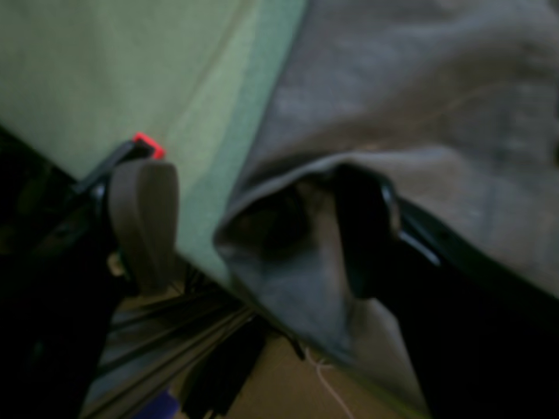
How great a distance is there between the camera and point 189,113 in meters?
0.156

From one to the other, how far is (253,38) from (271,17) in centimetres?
1.4

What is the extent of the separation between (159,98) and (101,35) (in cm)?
5.2

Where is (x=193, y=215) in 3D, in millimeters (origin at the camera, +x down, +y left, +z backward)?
(3, 42, -152)

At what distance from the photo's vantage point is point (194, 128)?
0.155 metres

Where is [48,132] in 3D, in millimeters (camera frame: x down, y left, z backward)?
(-42, 127, -166)

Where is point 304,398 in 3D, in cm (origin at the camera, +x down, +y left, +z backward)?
(48.3, -6.1, -81.9)

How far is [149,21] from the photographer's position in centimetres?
16.3

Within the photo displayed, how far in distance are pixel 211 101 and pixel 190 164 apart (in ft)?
0.108

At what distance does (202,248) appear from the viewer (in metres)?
0.145

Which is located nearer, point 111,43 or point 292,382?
point 111,43

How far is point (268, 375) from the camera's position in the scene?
826 mm

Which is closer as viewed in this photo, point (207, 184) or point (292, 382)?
point (207, 184)

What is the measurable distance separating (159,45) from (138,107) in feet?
0.113

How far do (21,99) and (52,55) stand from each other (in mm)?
31

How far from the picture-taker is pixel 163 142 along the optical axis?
0.156 meters

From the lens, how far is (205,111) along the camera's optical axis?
155 mm

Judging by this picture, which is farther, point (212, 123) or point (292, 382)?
point (292, 382)

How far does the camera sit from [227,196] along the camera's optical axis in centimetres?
14.7

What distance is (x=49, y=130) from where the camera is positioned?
165 millimetres
